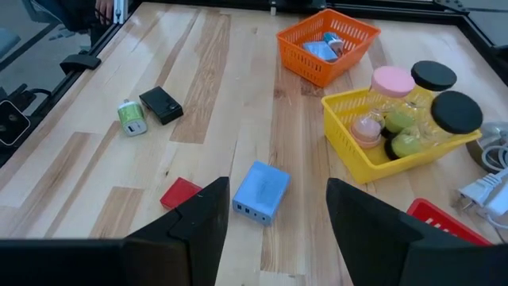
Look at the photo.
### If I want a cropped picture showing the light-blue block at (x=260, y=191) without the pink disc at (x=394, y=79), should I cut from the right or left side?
right

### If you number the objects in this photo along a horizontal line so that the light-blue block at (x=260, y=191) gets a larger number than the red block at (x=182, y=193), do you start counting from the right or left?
left

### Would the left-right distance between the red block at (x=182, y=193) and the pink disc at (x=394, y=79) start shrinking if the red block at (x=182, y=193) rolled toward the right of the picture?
yes

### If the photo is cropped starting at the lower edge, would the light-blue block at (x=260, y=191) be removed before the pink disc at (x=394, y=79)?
yes

